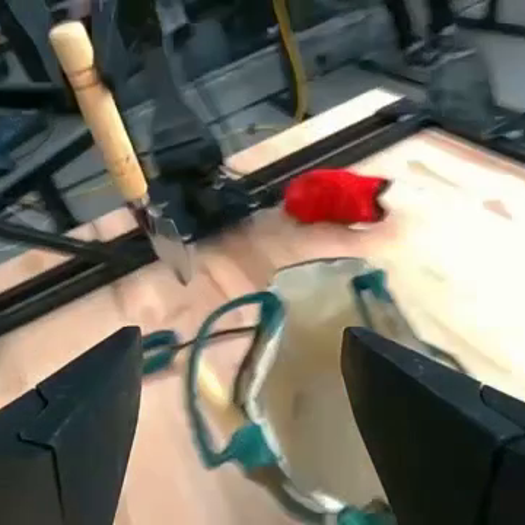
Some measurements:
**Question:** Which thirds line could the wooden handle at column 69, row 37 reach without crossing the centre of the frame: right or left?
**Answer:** left

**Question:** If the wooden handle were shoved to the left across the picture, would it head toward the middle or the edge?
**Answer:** the edge

